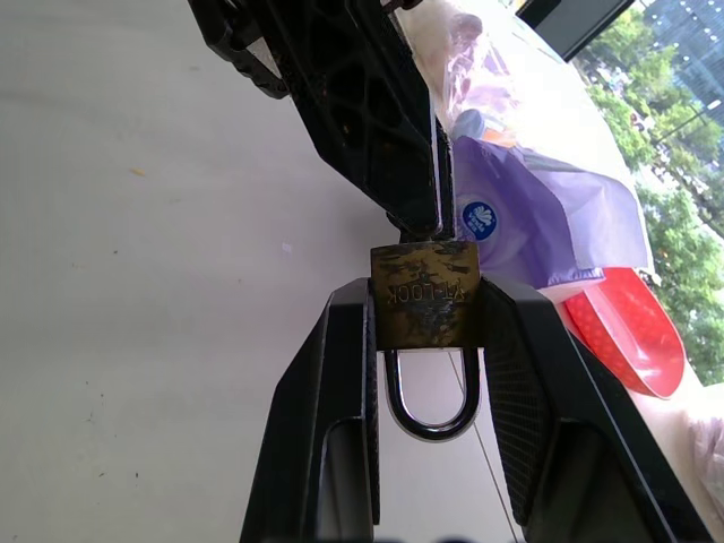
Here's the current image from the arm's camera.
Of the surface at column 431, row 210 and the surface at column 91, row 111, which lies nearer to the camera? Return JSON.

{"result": "surface at column 431, row 210"}

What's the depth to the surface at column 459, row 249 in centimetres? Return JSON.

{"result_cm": 9.7}

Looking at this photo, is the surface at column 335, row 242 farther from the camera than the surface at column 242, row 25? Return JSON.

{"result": true}

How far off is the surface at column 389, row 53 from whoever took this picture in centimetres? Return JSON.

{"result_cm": 9.2}

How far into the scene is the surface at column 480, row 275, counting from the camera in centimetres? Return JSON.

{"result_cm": 9.6}

